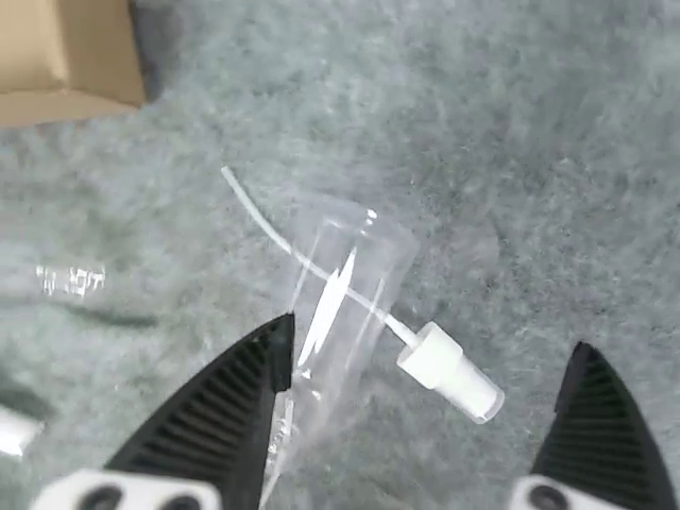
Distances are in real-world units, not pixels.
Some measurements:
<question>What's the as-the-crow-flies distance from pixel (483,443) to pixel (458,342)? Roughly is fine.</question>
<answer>approx 0.05 m</answer>
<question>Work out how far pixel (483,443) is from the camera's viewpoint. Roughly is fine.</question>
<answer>That's 0.22 m.</answer>
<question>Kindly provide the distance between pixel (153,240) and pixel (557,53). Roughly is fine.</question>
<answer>They're about 0.18 m apart.</answer>
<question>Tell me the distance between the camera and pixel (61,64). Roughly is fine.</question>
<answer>Maybe 0.14 m.</answer>
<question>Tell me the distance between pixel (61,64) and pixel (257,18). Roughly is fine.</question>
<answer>That's roughly 0.08 m.</answer>
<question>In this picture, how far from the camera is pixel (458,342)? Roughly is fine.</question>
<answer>Pixel (458,342) sits about 0.21 m away.</answer>
